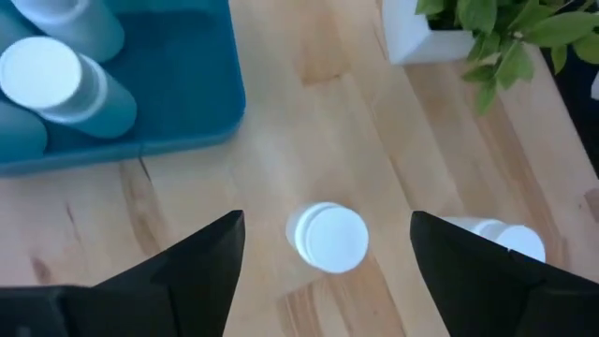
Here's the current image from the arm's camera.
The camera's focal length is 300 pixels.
After a left-right mirror of this image, would the part of the teal basket seen at (x=175, y=65) sit in the left or right half?
right

If this photo were printed on thin paper and held up to a light, would the white cap seen at (x=329, y=240) look to the right or left of the bottle seen at (x=54, y=82) when seen from the back?
left

To make space for a caption beside the bottle seen at (x=54, y=82), away from the white cap seen at (x=329, y=240), should the image be padded on the right or left edge?
left

If the teal basket seen at (x=175, y=65) were knocked straight sideways toward the farther of the photo's left and right edges, which edge would it head for, right or left?
right

